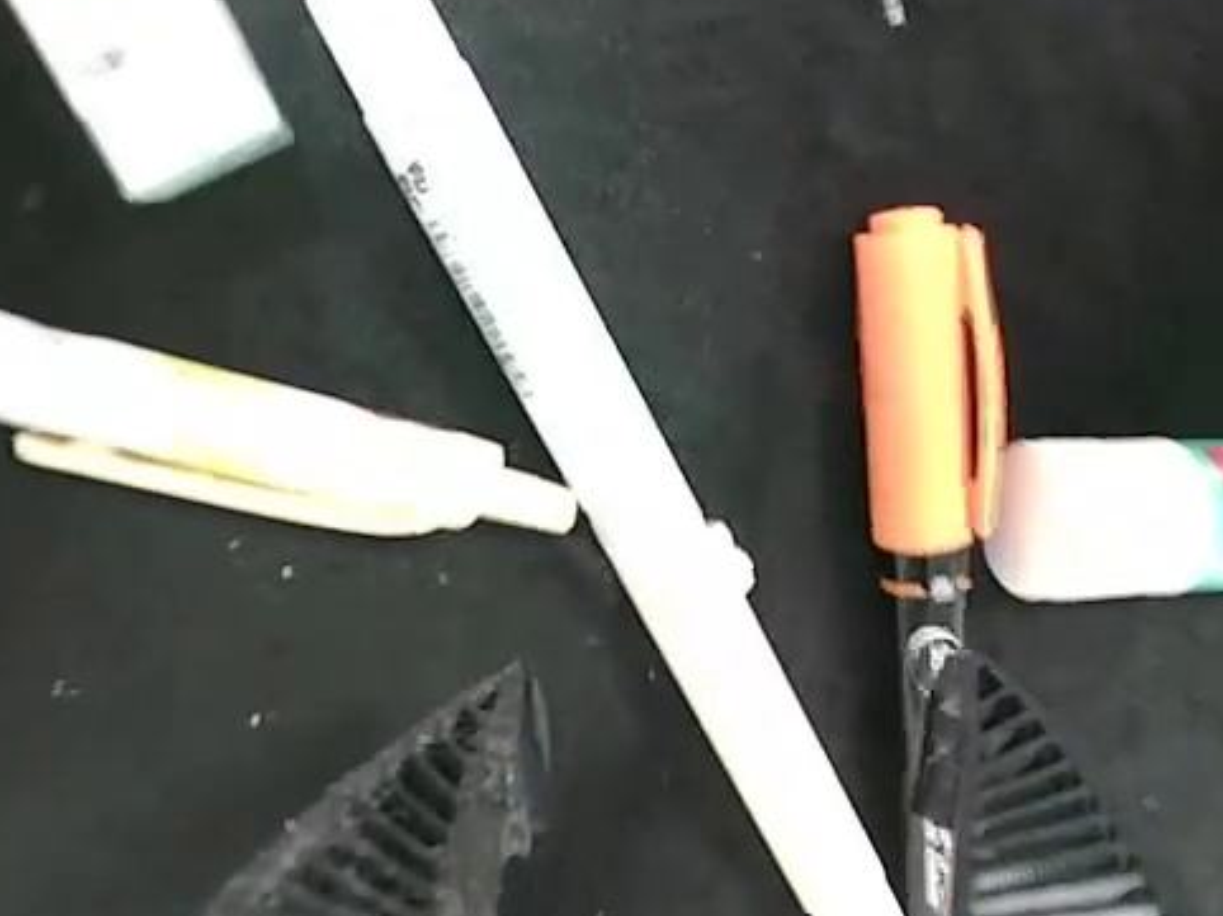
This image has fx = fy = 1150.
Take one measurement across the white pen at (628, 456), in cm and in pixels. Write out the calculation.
True span ≈ 1.2 cm
Edge pixels: (572, 488), (663, 437)
Apparent span = √((663 - 572)² + (488 - 437)²) = 104 px
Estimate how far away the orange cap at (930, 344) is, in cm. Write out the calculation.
True span ≈ 4.1 cm
Edge pixels: (921, 210), (944, 551)
Apparent span = √((944 - 921)² + (551 - 210)²) = 342 px
Depth = focal length · true span / apparent span = 1150 · 4.1 / 342 = 13.8 cm
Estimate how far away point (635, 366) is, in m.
0.141
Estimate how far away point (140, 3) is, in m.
0.116
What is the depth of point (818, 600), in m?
0.156
